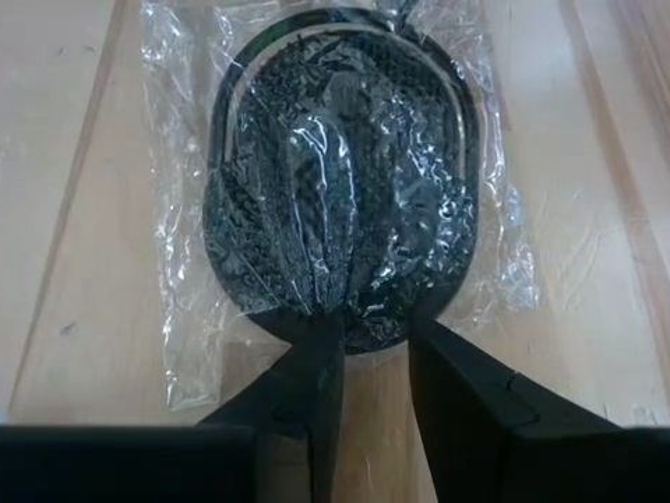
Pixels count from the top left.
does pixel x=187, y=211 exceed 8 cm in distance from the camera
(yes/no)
Yes.
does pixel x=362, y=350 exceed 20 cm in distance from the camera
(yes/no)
No.
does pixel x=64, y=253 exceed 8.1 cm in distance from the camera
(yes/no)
Yes.
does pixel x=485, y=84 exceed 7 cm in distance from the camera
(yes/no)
Yes.
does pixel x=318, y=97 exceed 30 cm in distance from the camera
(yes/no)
No.
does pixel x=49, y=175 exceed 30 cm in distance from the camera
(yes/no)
No.
